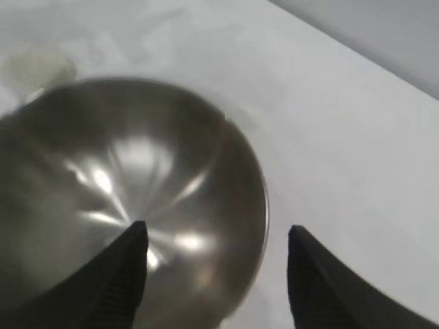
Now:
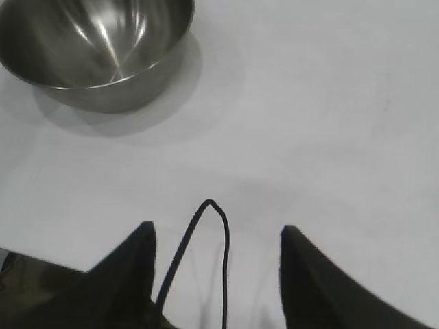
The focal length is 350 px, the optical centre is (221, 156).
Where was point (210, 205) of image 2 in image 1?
out of view
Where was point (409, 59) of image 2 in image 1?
out of view
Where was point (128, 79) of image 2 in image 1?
out of view
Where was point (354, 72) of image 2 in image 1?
out of view
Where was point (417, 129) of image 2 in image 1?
out of view
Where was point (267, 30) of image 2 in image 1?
hidden
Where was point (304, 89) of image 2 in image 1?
out of view
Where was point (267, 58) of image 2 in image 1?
hidden
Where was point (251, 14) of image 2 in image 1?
[318, 221]
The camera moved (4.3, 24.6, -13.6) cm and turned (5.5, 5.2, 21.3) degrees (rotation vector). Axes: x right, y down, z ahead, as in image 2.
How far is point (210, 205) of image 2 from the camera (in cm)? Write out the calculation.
Match in image 1: out of view, so can't triangulate
Depth ≈ 32.7 cm
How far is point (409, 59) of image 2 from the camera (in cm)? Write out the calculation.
Match in image 1: out of view, so can't triangulate
Depth ≈ 41.3 cm
